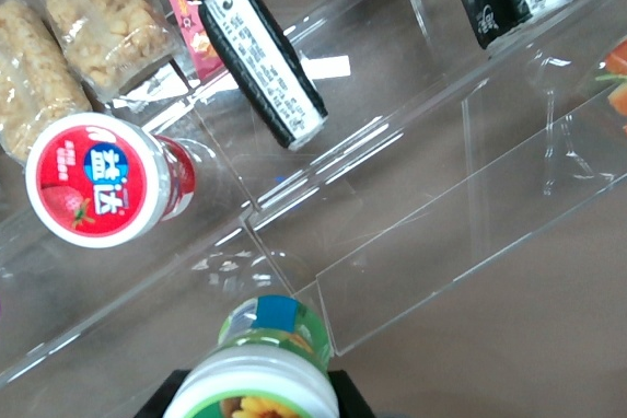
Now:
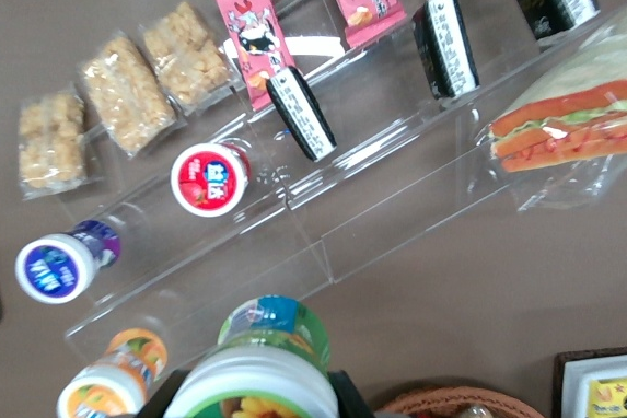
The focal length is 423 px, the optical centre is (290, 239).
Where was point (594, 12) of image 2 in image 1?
out of view
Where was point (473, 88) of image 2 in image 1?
[561, 1]
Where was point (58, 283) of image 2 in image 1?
out of view
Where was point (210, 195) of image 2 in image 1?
[99, 207]
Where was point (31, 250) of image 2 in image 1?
out of view
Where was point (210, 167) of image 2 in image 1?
[95, 157]
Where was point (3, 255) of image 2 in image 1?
out of view
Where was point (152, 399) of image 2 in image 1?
on the gripper
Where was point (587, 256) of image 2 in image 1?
out of view
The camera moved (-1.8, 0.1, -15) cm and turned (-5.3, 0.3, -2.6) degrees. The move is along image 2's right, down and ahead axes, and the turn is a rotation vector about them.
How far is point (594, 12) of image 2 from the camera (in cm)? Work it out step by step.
In image 1: out of view, so can't triangulate
Depth: about 31.1 cm
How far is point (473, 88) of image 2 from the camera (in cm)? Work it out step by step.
In image 1: (561, 1)
Lens distortion: small
Corrected for the turn = (561, 1) rotated by (5.3, -0.3, 2.6) degrees = (585, -39)
Shift in y = -39 - 88 = -127 px
Pixels from centre = -39 - 239 = -278 px
Depth = (focal length * move down - pixels from centre * move ahead) / shift = (423 * 0.1 - (-278) * (-15)) / (-127) = (42.3 - 4170) / (-127) = -4127.7 / (-127) = 32.5 cm
